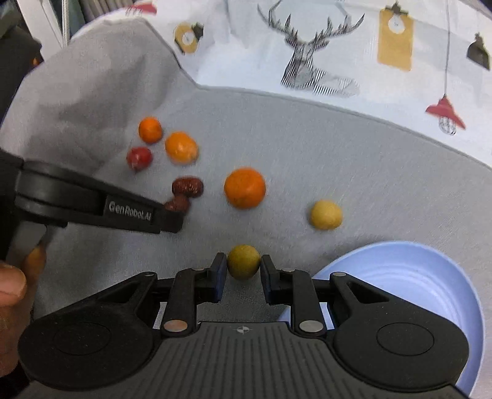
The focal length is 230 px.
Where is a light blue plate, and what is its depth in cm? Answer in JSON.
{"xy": [414, 272], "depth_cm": 14.8}
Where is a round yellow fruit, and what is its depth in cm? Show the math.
Location: (243, 259)
Opposite edges: (244, 245), (244, 280)
Span in the image = 280 - 245 = 35 px
True span ≈ 2.2 cm
Distance from the camera = focal length × true span / span in the image = 230 × 2.2 / 35 = 14.5 cm
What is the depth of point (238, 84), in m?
0.34
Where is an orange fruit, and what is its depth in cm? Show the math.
Location: (245, 187)
Opposite edges: (238, 168), (251, 207)
Span in the image = √((251 - 238)² + (207 - 168)²) = 41 px
True span ≈ 3.7 cm
Distance from the camera = focal length × true span / span in the image = 230 × 3.7 / 41 = 20.8 cm
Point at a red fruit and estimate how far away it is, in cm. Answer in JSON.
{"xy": [139, 157], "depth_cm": 25.5}
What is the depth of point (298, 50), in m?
0.33
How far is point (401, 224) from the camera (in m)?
0.18
